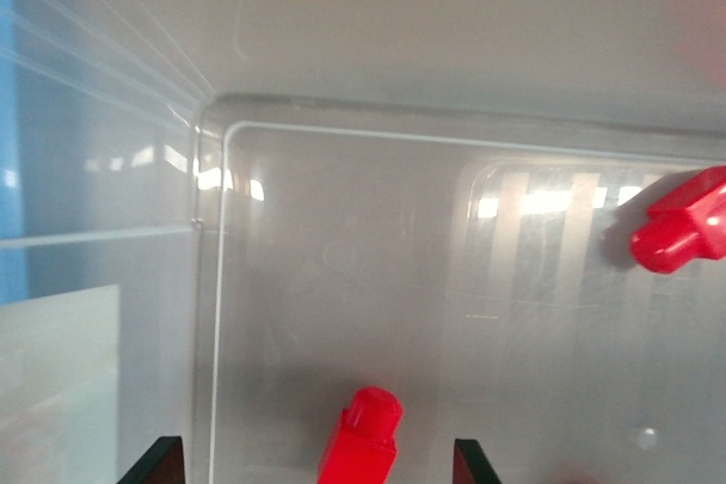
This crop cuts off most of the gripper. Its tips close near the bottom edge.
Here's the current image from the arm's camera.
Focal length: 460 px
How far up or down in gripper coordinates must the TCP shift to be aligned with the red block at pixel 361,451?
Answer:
2.1 centimetres down
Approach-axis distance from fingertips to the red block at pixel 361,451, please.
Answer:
6.1 centimetres
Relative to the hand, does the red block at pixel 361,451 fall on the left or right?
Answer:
right
